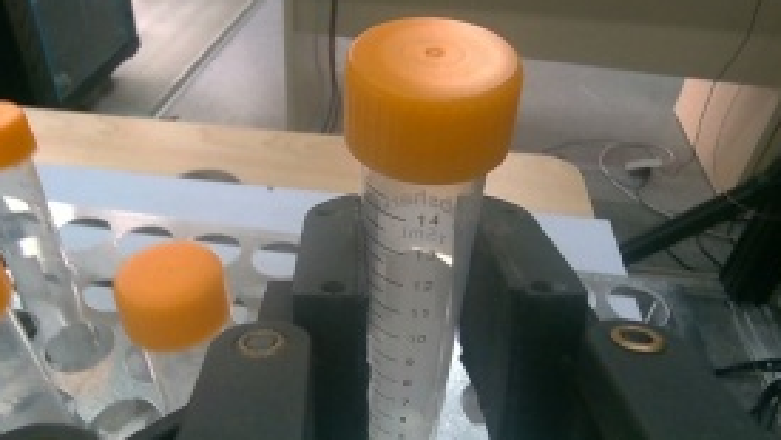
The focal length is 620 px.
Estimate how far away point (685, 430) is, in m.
0.060
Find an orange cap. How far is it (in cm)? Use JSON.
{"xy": [171, 285], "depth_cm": 11.5}
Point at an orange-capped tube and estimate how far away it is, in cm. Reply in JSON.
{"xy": [441, 134], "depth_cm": 6.9}
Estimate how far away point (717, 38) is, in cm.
127.2
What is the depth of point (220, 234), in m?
0.213
